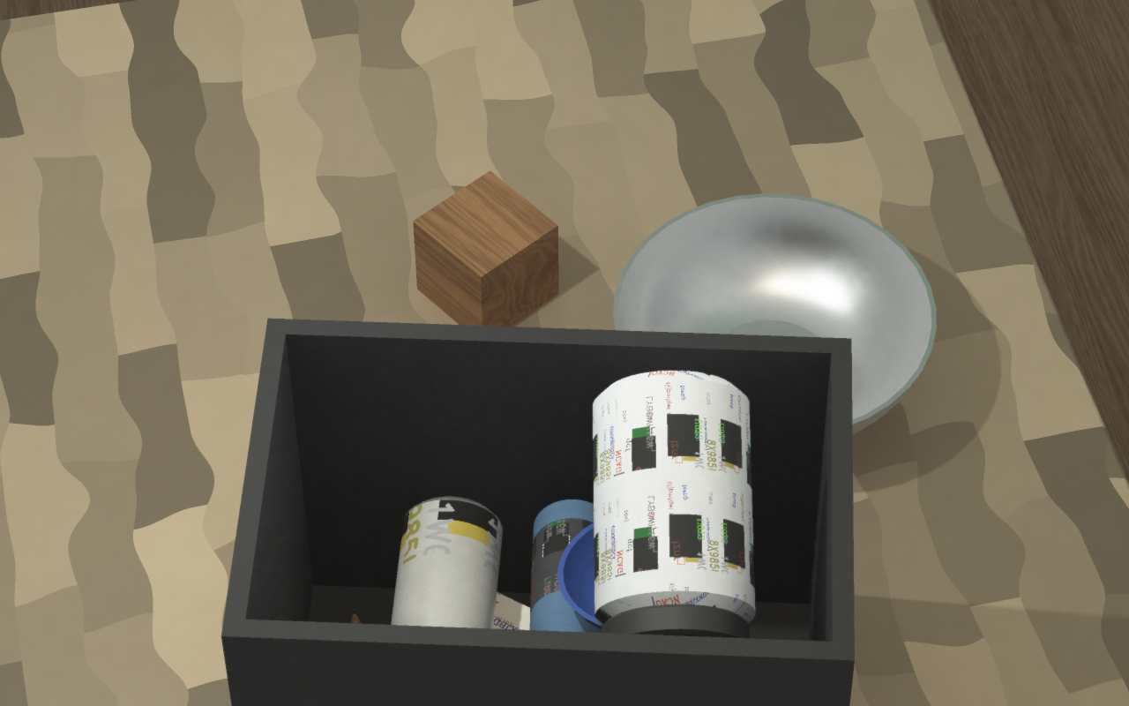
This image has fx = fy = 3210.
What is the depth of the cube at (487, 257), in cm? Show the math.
Physical span ≈ 8.6 cm
Endpoints: (448, 198), (526, 315)
Span in the image = √((526 − 448)² + (315 − 198)²) = 141 px
Depth = focal length × physical span / span in the image = 3210 × 8.6 / 141 = 195.8 cm
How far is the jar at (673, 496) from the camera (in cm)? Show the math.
Physical span ≈ 13.3 cm
Endpoints: (672, 370), (675, 634)
Span in the image = √((675 − 672)² + (634 − 370)²) = 264 px
Depth = focal length × physical span / span in the image = 3210 × 13.3 / 264 = 161.7 cm
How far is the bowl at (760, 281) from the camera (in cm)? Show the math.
Physical span ≈ 18.1 cm
Endpoints: (651, 234), (928, 355)
Span in the image = √((928 − 651)² + (355 − 234)²) = 302 px
Depth = focal length × physical span / span in the image = 3210 × 18.1 / 302 = 192.4 cm
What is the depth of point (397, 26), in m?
2.108
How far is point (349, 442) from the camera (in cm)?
171.1
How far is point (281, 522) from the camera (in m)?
1.658
